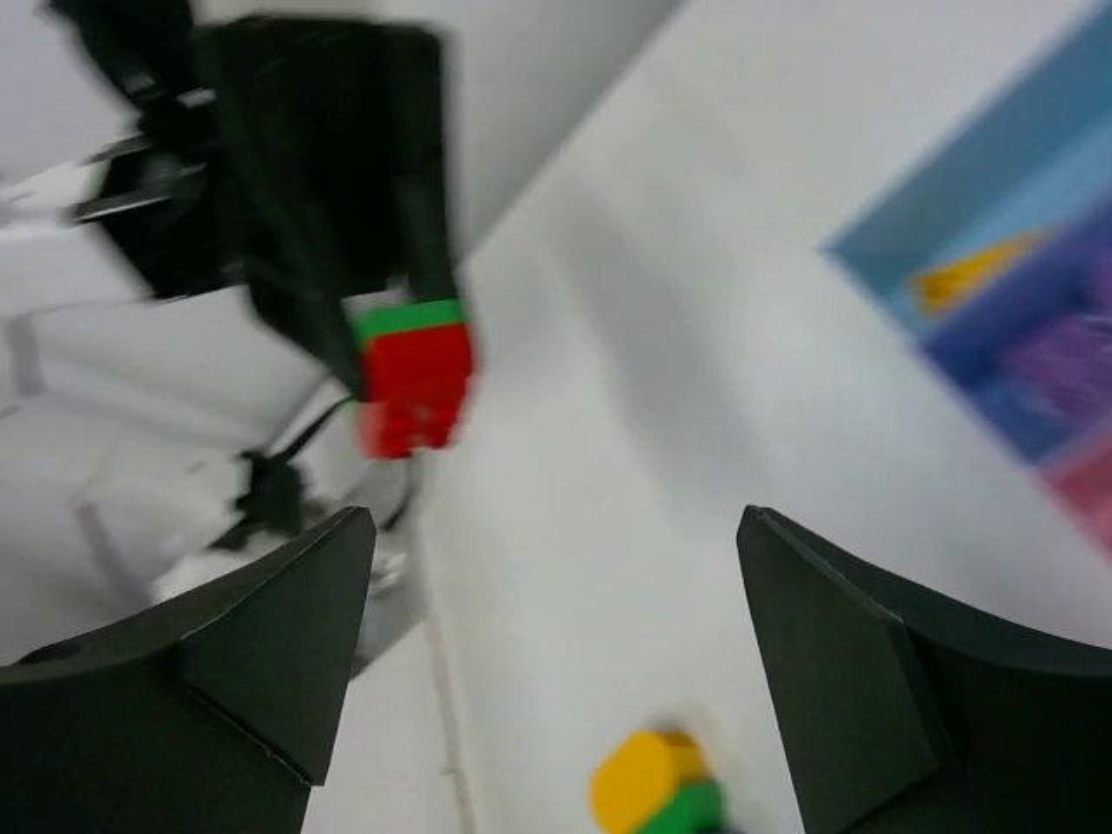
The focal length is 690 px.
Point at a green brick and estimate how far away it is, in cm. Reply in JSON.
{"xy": [435, 313], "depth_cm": 22.2}
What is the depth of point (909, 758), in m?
0.079
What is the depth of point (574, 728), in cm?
43.9
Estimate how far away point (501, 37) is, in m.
0.677
